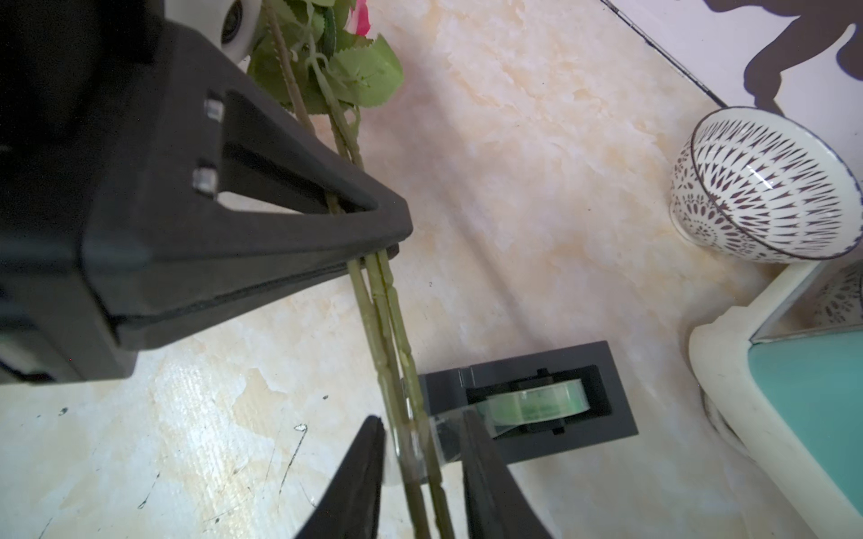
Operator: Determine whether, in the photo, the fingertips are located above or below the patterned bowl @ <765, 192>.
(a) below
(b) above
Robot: (a)
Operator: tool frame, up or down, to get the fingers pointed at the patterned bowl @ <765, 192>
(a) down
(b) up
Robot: (b)
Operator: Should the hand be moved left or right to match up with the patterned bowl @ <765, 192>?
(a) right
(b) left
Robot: (a)
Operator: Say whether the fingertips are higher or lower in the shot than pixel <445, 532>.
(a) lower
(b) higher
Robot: (b)
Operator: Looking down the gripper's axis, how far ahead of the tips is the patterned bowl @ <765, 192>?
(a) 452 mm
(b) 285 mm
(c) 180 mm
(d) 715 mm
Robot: (c)
